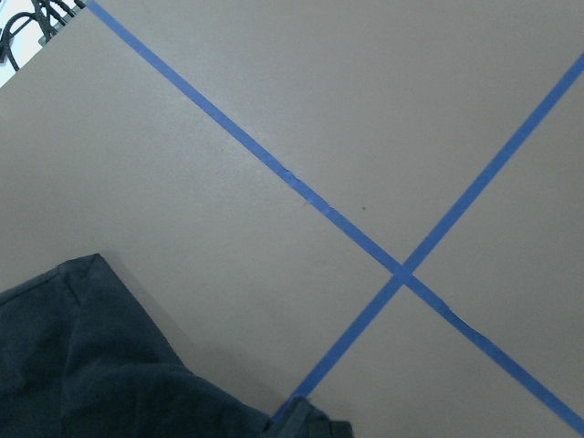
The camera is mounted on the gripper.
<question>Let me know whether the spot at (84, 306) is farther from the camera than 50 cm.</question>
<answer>No.</answer>
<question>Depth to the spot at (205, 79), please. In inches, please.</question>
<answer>15.5 in.</answer>
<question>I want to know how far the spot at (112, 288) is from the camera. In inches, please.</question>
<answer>13.6 in.</answer>
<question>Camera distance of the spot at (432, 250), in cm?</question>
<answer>33.5 cm.</answer>
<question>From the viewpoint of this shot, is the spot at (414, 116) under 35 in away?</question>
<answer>Yes.</answer>
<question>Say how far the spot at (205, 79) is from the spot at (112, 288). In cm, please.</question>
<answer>20.4 cm.</answer>
